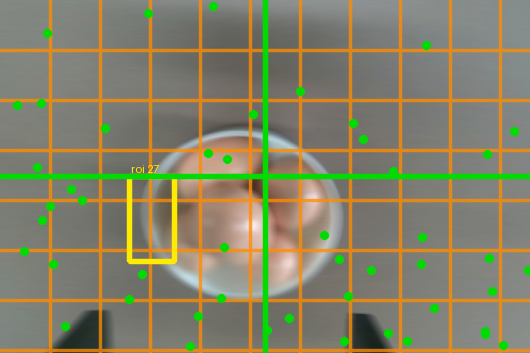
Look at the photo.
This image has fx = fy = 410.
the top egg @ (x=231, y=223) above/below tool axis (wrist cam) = up by 2.5 cm
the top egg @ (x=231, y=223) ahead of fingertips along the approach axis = 6.6 cm
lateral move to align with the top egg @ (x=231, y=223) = left by 0.5 cm
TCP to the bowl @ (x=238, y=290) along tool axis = 11.1 cm
